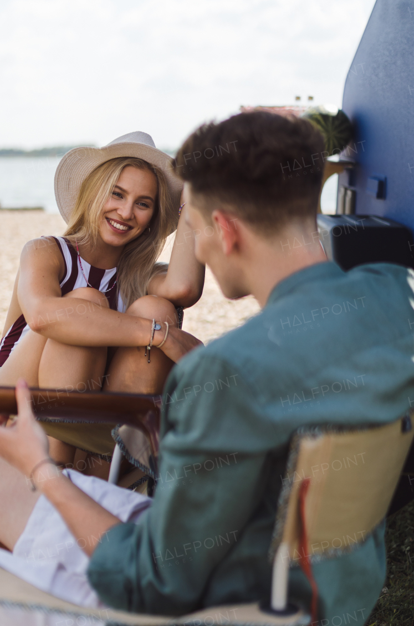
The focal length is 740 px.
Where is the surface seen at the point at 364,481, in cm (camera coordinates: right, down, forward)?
(24, 26, 117)

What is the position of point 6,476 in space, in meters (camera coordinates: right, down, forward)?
(-0.41, 0.34, 1.51)

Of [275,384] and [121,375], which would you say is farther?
[121,375]

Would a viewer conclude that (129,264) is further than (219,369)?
Yes

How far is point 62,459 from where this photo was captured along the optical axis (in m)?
2.28

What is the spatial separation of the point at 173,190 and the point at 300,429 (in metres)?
1.72

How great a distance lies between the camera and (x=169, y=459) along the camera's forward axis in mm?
1063

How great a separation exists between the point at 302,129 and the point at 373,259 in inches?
95.1

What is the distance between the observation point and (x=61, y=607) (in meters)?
1.10

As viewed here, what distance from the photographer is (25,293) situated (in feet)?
7.69

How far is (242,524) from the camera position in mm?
1126

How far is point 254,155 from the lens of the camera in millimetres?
1214

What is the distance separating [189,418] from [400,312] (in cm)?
41

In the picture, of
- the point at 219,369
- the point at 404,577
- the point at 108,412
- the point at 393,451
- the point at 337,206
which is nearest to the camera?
the point at 219,369

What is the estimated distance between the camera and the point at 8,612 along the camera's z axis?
1.22 meters

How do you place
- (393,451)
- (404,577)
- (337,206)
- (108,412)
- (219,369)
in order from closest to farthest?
(219,369)
(393,451)
(108,412)
(404,577)
(337,206)

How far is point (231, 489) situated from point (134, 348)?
1.28 metres

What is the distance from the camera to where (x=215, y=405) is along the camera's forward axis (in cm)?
102

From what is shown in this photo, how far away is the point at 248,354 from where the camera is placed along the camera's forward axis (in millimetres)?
1048

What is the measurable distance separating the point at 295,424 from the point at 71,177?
6.38ft

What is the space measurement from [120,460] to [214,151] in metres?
1.05

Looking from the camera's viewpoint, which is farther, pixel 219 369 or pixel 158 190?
pixel 158 190

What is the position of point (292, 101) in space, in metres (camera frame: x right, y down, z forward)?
(0.52, -1.29, 4.53)
